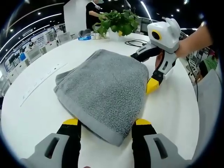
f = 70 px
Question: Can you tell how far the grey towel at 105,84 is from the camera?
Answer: 132 millimetres.

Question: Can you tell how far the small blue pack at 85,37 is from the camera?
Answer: 620 millimetres.

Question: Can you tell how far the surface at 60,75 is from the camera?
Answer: 160 millimetres.

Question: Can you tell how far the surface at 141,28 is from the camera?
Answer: 4596 millimetres.

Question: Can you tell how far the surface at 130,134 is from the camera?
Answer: 105 millimetres.

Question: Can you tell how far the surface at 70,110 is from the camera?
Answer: 108 millimetres.

